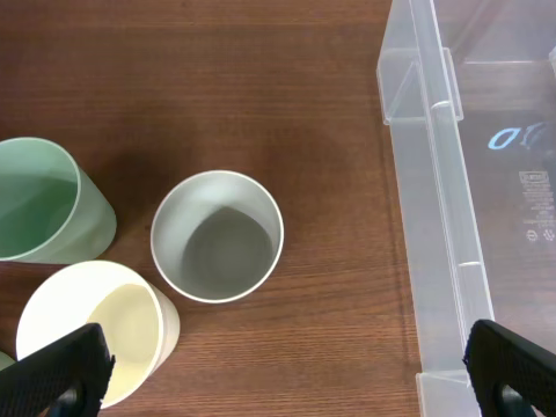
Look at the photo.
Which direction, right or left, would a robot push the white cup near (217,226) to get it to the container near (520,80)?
Right
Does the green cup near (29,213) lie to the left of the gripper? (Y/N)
Y
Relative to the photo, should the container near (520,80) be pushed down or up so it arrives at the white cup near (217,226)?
Down
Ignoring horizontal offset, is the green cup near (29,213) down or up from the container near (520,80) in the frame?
Down
